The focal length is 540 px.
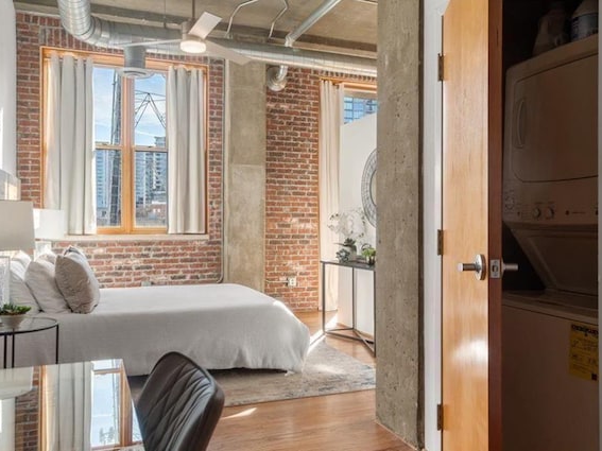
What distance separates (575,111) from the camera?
2229 mm

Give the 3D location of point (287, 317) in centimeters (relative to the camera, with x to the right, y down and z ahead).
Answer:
(-11, 75, 440)

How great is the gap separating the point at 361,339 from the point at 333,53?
3234 millimetres

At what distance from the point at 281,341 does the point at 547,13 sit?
2930 millimetres

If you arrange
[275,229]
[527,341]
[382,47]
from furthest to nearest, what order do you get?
[275,229] → [382,47] → [527,341]

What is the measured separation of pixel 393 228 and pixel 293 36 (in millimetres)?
3992

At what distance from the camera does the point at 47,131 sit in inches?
242

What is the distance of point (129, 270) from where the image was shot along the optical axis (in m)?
6.45

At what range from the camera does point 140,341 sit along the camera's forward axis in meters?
3.93

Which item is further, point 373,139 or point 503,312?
point 373,139

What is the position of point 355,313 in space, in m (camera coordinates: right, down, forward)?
(0.60, 0.98, 6.02)

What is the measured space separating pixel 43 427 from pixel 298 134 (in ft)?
20.4

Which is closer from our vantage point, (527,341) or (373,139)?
(527,341)

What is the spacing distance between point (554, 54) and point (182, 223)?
504 cm

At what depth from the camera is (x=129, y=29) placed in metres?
5.29

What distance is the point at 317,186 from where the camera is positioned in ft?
24.4

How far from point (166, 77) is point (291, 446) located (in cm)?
498

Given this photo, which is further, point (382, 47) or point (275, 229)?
point (275, 229)

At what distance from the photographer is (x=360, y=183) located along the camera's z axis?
6.21 m

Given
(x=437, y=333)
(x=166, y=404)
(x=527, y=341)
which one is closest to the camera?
(x=166, y=404)

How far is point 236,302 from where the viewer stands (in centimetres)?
438

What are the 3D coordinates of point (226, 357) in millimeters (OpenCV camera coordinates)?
(-575, 1019, 4196)

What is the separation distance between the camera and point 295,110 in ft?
24.0
